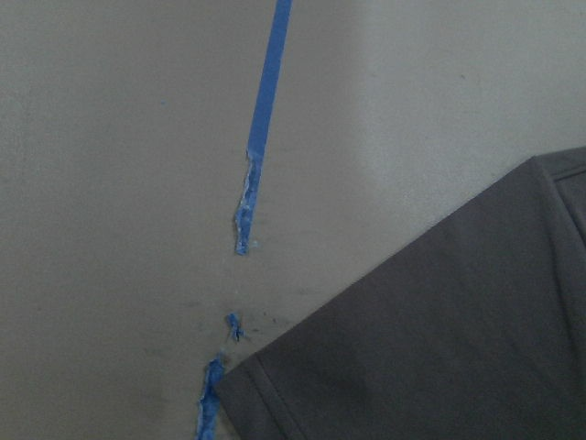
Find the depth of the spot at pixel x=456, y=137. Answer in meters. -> Approximately 0.257 m
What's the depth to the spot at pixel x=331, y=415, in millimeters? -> Approximately 187 mm
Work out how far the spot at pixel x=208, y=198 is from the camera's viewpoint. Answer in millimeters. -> Approximately 222 mm
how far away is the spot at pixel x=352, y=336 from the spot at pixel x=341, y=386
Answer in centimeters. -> Approximately 2.3 cm
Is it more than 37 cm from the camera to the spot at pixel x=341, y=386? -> No
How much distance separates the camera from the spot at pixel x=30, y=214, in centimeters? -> Approximately 20.9 cm
